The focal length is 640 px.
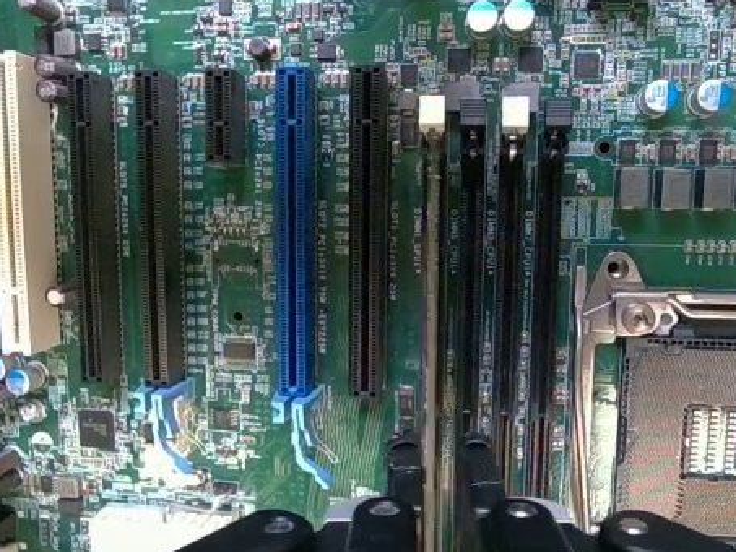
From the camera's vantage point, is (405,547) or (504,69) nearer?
(405,547)

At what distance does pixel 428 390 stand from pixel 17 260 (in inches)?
4.81

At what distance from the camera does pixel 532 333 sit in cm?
17.4

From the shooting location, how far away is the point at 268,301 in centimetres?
18.9

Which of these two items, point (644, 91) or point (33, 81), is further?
point (33, 81)

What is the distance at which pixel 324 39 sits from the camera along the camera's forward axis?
0.178 m

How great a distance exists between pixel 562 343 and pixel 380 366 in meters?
0.051

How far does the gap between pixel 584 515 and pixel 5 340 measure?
6.79 inches

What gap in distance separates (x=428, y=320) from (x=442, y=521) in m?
0.060

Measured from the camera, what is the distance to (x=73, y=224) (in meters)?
0.186

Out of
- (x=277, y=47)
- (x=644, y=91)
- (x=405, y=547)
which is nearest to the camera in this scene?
(x=405, y=547)

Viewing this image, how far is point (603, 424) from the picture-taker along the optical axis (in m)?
0.174

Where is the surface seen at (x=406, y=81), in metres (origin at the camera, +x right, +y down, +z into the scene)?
(0.011, -0.053, 0.175)

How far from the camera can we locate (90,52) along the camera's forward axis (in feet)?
0.619

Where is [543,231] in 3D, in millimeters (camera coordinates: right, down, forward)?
(47, -12, 170)

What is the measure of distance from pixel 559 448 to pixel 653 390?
0.030 m

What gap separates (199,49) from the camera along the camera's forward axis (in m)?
0.183

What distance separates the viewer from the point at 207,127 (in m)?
0.176

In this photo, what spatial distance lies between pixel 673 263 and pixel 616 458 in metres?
0.056

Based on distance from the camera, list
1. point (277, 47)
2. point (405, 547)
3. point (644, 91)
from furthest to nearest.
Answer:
point (277, 47) > point (644, 91) > point (405, 547)

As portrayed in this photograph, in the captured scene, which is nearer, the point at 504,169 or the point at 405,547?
the point at 405,547

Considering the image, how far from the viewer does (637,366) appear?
0.171 metres

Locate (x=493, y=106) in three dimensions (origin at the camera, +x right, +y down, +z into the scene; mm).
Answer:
(34, -46, 171)
